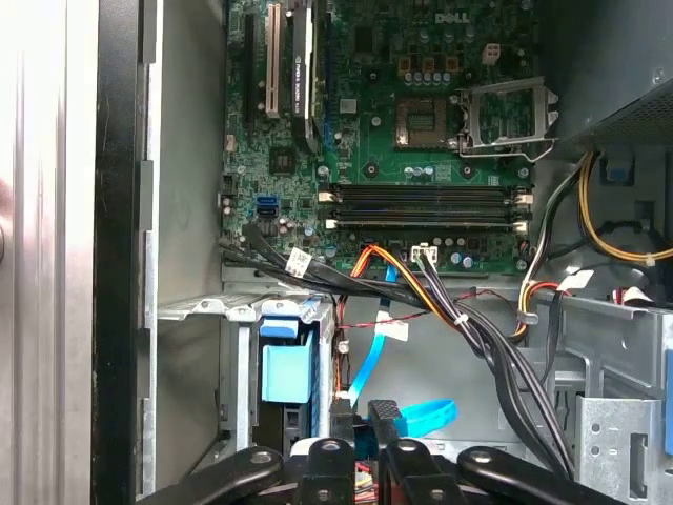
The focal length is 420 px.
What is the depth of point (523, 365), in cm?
25.1
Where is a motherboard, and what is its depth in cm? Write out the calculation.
Position in the image: (400, 116)
Opposite edges: (226, 137), (545, 137)
Size in pixels = 545 - 226 = 319 px
Actual size ≈ 24.2 cm
Distance = focal length · actual size / size in pixels = 420 · 24.2 / 319 = 31.9 cm
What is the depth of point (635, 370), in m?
0.196
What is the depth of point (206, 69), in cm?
30.7
